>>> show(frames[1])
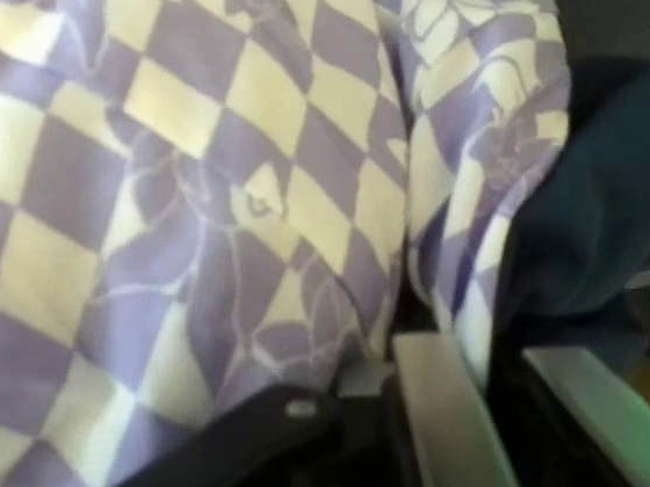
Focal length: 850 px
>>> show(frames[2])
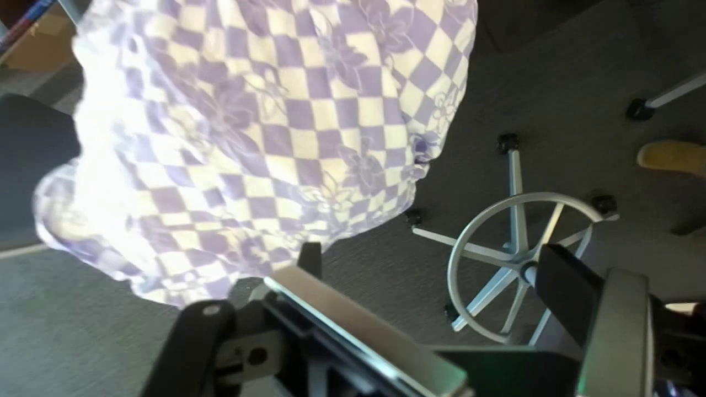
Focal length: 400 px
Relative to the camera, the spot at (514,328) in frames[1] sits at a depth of 0.151 m.
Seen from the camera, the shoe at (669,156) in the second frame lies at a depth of 1.312 m.
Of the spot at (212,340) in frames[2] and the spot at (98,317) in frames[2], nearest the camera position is the spot at (212,340) in frames[2].
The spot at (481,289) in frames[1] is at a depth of 0.137 m.
